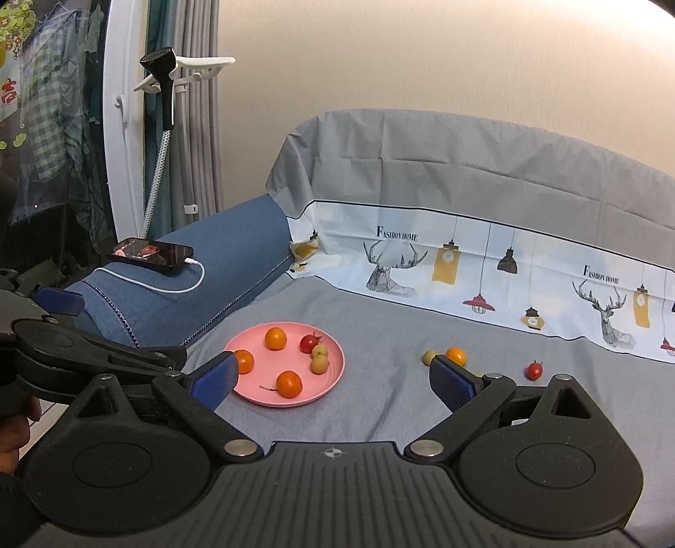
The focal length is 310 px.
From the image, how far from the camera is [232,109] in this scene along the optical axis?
1064 millimetres

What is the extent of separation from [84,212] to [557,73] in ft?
8.065

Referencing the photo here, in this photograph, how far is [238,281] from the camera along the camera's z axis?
62.9cm

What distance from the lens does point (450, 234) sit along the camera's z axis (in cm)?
77.1

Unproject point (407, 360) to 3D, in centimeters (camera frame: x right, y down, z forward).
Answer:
(12.8, 13.8, 54.1)

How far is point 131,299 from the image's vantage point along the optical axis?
40.0 centimetres

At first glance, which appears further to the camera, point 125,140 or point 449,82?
point 125,140

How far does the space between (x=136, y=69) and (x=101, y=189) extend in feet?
3.634

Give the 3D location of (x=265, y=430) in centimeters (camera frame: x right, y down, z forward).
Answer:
(-9.6, 20.2, 39.3)

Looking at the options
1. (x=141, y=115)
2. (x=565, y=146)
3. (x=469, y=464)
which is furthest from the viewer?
(x=141, y=115)

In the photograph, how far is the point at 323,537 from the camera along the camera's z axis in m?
0.035

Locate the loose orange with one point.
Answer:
[456,356]

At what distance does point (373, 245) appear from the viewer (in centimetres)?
86.2

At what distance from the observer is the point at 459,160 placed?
0.723 m

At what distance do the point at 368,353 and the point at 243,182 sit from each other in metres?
0.926

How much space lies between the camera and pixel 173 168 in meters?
0.903

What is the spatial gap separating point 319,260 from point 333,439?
1.796 feet

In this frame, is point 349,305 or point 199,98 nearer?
point 349,305

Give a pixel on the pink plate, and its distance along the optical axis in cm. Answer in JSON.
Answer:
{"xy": [333, 371], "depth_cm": 49.7}
